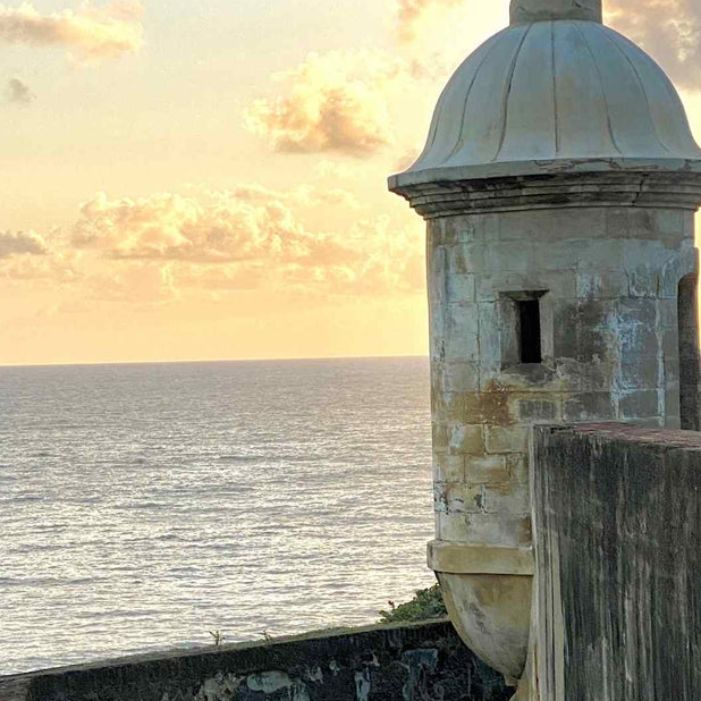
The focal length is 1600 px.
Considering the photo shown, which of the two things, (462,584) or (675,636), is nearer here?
(675,636)

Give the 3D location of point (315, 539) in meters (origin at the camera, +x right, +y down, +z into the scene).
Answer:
(-1.32, 7.19, 60.85)

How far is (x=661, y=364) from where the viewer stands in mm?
10797

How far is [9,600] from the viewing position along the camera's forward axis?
49139 mm

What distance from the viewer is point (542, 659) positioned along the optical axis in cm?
1061

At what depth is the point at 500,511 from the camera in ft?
35.2

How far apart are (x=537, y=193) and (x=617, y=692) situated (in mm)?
3375

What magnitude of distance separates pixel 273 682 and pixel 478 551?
2.88 meters

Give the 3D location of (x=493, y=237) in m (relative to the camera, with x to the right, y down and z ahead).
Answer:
(0.95, -0.75, 10.71)

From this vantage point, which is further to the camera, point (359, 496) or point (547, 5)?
point (359, 496)

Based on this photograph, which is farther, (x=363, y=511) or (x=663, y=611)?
(x=363, y=511)

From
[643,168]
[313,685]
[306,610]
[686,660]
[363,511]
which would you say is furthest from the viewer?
[363,511]

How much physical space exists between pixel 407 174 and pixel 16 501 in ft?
232

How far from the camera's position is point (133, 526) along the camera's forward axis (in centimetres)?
6791

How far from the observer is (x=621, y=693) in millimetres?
8779

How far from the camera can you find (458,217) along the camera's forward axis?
10.9 m

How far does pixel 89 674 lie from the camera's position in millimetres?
12090

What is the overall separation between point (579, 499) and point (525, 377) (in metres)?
1.44

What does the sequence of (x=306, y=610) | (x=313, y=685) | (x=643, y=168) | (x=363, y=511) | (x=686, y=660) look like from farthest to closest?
(x=363, y=511) → (x=306, y=610) → (x=313, y=685) → (x=643, y=168) → (x=686, y=660)

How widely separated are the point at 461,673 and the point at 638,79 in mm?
5428

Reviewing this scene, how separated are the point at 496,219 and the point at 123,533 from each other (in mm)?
56983

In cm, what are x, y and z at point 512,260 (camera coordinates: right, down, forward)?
(107, -59, 1066)

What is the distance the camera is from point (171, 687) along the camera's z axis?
40.8ft
